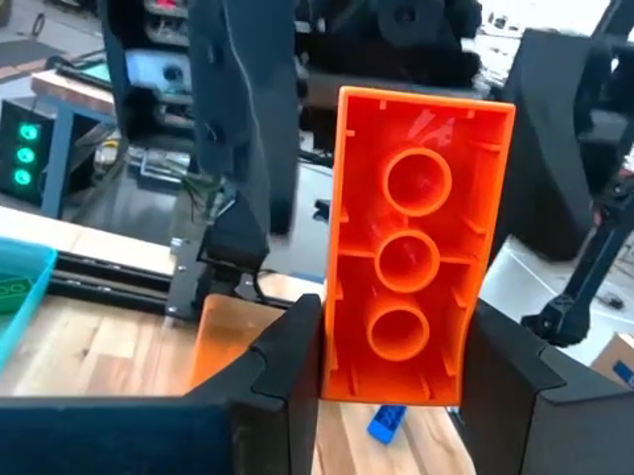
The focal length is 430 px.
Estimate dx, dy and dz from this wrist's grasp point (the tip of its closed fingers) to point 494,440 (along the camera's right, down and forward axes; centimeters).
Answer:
(1.3, 1.6, -3.6)

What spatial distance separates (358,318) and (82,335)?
1.702 ft

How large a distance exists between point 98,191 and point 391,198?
257.0 cm

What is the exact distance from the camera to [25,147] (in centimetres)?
218.7

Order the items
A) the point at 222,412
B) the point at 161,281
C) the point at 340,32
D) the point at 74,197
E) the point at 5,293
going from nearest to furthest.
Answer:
the point at 222,412 → the point at 340,32 → the point at 5,293 → the point at 161,281 → the point at 74,197

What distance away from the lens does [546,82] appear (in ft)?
0.53

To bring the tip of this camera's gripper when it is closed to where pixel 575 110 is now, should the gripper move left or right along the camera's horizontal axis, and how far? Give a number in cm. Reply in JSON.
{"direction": "right", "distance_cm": 8.7}

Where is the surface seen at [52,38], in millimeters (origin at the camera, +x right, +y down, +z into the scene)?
(-3247, -2447, 5490)

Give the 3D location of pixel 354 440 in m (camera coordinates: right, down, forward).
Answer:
(0.047, 0.249, 0.520)

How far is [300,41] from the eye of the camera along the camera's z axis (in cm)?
14.6

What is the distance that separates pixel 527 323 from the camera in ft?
2.61

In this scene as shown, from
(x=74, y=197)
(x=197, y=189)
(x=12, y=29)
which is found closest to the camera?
(x=74, y=197)

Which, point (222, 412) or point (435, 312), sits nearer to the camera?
point (222, 412)

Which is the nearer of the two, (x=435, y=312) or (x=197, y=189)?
(x=435, y=312)

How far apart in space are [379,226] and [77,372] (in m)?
0.49

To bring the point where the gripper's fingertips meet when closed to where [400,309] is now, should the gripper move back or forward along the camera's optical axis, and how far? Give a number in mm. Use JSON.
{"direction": "back", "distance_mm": 21}

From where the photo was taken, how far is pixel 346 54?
0.15 m

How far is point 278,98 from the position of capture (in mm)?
126

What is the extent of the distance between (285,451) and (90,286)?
1.940 ft

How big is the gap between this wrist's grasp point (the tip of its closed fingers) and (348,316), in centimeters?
1.9

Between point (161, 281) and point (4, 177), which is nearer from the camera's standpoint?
point (161, 281)

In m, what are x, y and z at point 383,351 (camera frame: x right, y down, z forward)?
(0.014, 0.024, 0.091)

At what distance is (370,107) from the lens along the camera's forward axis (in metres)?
0.08

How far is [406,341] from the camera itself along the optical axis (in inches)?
3.67

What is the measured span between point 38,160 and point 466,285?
8.386 feet

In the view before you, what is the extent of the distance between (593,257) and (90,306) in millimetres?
763

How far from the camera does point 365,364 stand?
3.80 inches
